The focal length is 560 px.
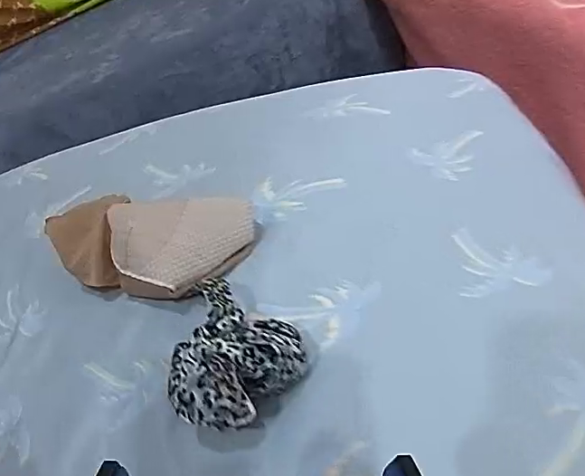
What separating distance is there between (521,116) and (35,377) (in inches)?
12.79

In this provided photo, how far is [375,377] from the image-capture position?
8.36 inches

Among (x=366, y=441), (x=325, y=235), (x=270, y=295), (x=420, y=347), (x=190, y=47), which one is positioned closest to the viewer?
(x=366, y=441)

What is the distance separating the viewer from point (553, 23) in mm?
375

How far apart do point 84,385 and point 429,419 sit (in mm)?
154

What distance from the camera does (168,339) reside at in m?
0.249

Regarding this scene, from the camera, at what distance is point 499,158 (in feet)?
0.993

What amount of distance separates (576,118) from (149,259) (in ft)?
1.101

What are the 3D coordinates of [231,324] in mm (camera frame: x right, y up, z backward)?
(-24, -34, -218)

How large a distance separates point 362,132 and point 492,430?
0.690ft

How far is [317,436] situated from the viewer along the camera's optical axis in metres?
0.197

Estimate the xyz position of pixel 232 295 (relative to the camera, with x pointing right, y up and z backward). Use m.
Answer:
(-0.028, -0.027, -0.262)

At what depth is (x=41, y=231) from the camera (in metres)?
0.346

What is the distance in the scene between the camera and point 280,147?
35.1 centimetres

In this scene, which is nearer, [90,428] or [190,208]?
[90,428]

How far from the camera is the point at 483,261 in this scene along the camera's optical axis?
0.809 ft

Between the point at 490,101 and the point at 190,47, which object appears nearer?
the point at 490,101

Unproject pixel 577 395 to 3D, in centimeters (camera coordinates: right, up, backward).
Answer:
(10.9, -5.5, -18.7)

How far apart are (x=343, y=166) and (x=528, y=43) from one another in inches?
8.68

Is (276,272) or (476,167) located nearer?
(276,272)

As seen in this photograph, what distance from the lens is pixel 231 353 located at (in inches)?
8.08

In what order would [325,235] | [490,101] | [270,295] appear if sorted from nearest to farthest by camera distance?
[270,295] → [325,235] → [490,101]

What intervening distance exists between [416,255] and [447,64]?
0.358 m
